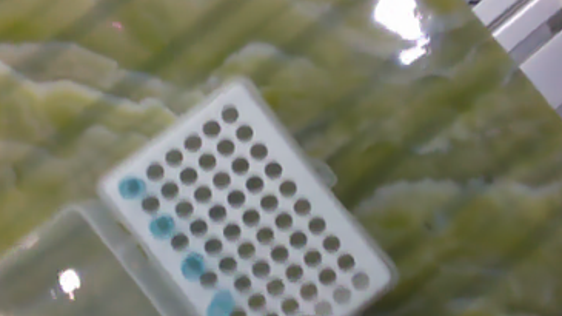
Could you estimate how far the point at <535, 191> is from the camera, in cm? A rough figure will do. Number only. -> 38
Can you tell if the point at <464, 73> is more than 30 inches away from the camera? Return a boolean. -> False
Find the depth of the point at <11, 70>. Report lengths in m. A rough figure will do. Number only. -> 0.36
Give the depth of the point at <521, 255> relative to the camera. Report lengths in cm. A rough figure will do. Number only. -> 38
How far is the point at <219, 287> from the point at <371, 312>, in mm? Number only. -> 100
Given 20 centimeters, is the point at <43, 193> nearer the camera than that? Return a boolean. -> False
